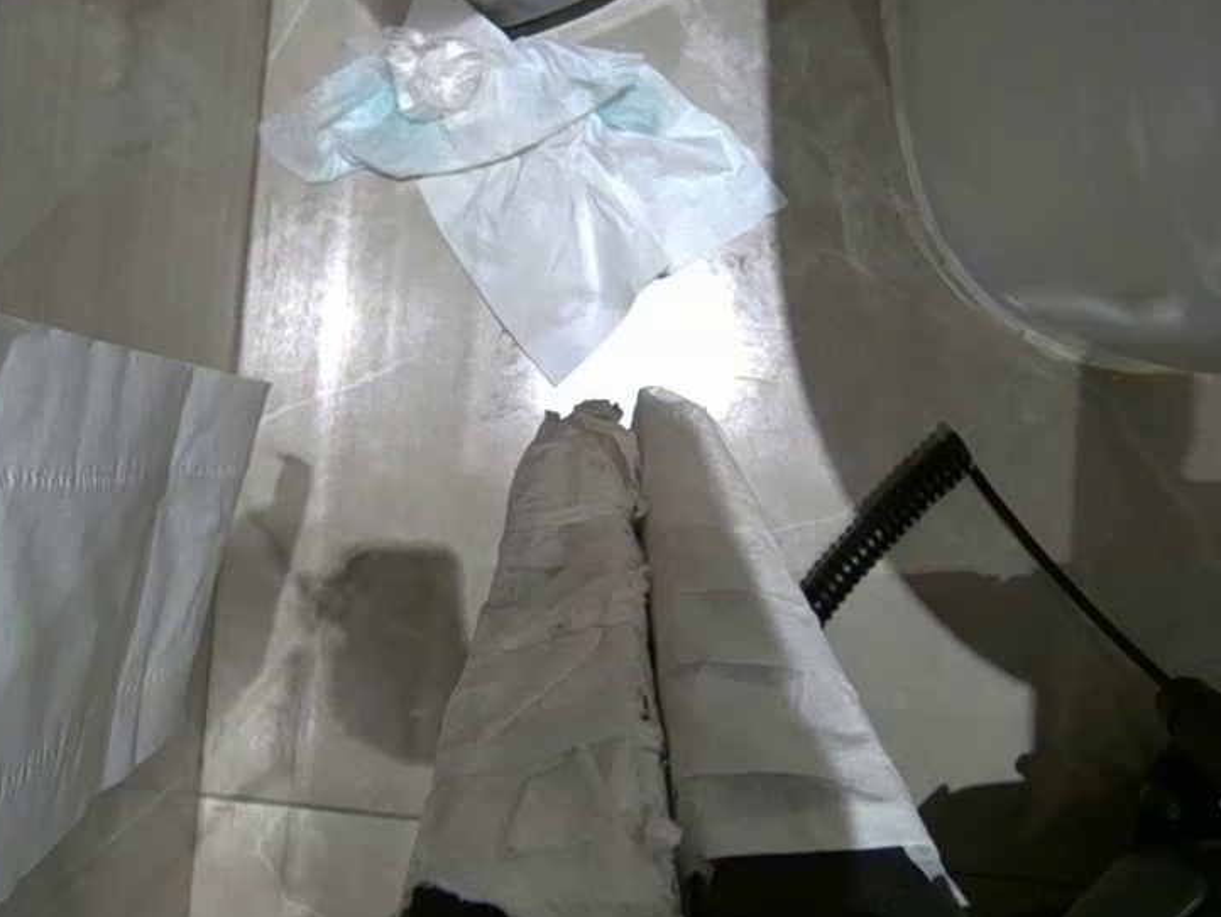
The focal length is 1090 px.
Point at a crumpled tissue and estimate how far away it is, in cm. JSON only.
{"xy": [533, 149], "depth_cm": 57.4}
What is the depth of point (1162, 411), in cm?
57.3
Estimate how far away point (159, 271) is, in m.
0.463
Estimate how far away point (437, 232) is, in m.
0.583
